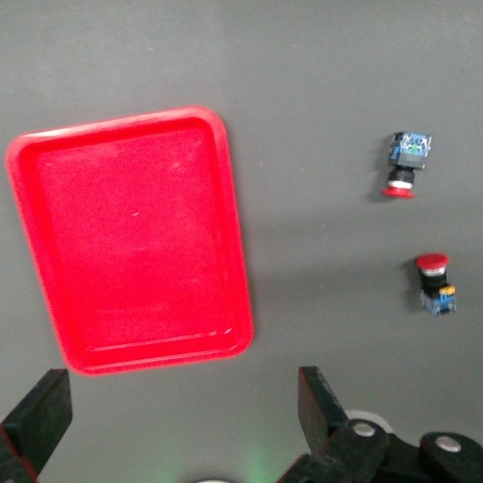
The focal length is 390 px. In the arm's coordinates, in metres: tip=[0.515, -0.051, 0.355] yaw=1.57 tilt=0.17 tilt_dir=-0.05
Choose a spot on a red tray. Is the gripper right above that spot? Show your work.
Red tray: pixel (125, 200)
Spot straight below the gripper: (204, 223)
Offset right in the picture ≈ -0.102 m
Offset up in the picture ≈ 0.033 m
Picture right, in the arm's axes = (cos(yaw), sin(yaw)) = (cos(1.57), sin(1.57)) = (0.001, 1.000)
Picture up, in the arm's axes = (-sin(yaw), cos(yaw)) = (-1.000, 0.001)
Move = offset right × picture right + offset up × picture up = -0.102 × (0.001, 1.000) + 0.033 × (-1.000, 0.001) = (-0.033, -0.102) m
New position = tip + move = (0.515, -0.051) + (-0.033, -0.102) = (0.482, -0.153) m
Distance to move = √((-0.033)² + (-0.102)²) = 0.107 m
Lined up (within 0.02 m)? 0.107 ≥ 0.02, so no
